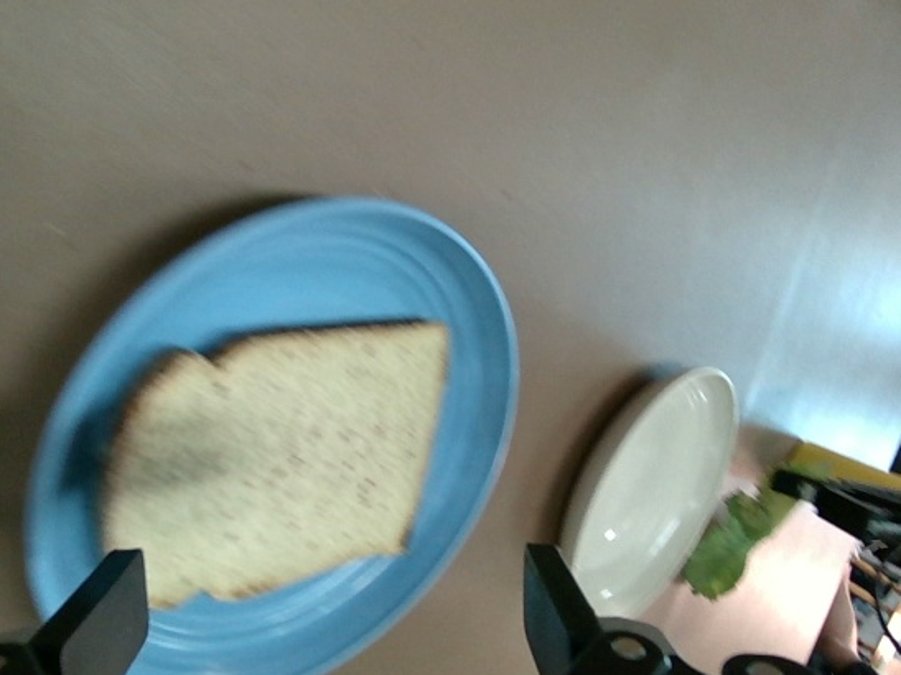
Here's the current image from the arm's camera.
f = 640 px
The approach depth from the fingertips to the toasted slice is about 7.2 centimeters.
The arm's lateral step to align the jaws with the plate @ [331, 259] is 0.7 centimeters to the left.
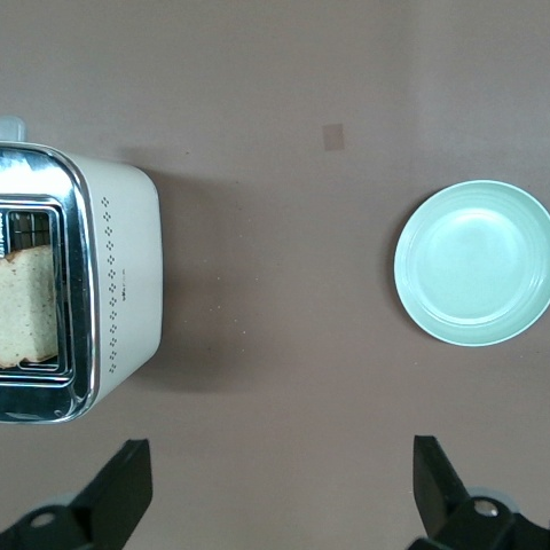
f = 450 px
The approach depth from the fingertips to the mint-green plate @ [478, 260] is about 38.1 centimeters.
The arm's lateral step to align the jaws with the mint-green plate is 21.1 centimeters to the right.
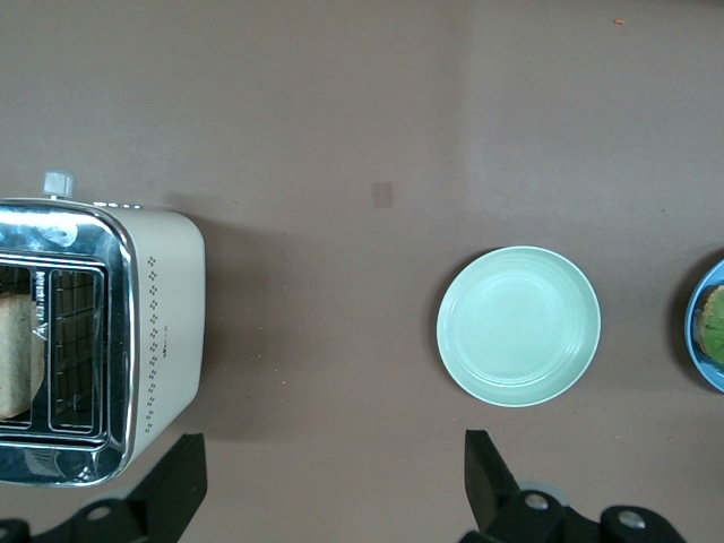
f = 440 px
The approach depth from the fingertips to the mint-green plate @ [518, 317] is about 37.6 centimeters.
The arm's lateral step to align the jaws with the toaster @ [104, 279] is 20.3 centimeters to the left.
